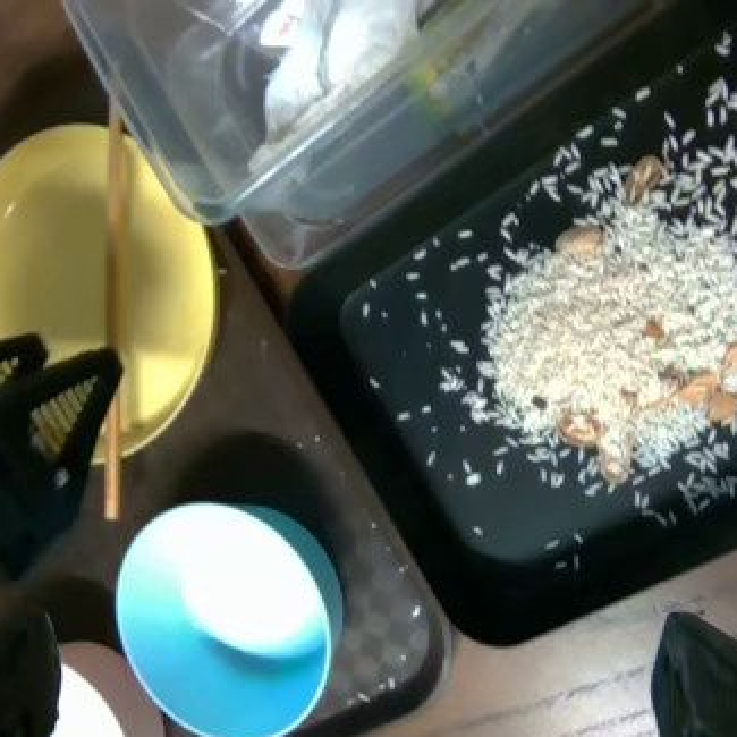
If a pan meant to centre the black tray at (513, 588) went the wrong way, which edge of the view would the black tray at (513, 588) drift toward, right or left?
Right.
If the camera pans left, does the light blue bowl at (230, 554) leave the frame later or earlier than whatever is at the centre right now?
Later.
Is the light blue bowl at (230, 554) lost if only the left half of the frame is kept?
No.
